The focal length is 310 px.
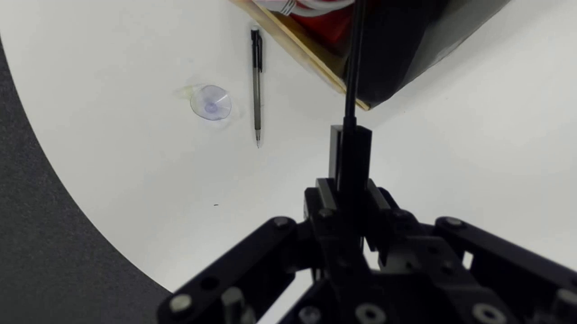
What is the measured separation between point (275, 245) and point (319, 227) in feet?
0.058

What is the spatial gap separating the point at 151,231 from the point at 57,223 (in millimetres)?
1501

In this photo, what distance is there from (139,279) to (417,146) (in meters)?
2.041

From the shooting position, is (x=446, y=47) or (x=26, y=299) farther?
(x=26, y=299)

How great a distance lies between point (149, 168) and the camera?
442 mm

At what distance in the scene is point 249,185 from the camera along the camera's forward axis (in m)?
0.455

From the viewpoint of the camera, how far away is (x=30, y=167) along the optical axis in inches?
55.42

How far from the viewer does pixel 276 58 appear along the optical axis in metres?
0.342

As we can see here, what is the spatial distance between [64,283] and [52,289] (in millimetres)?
127

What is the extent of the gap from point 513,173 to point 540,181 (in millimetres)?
44

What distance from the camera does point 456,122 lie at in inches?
15.08

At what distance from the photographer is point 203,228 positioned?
1.693ft

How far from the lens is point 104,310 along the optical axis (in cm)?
220.5

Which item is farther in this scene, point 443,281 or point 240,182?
point 240,182

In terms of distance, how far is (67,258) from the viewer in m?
1.833

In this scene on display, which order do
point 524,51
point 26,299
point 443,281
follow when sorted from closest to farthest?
1. point 443,281
2. point 524,51
3. point 26,299

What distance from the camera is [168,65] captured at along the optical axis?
350mm

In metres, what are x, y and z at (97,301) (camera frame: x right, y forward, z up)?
(-1.289, 2.137, -0.972)

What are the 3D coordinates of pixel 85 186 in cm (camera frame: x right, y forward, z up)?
(-29.9, 46.6, -3.8)

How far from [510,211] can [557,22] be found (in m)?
0.275

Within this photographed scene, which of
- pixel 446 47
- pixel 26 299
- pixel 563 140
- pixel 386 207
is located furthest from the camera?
pixel 26 299

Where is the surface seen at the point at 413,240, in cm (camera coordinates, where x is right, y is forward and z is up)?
(4.3, 10.1, -2.6)

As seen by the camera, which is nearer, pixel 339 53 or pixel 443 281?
pixel 443 281
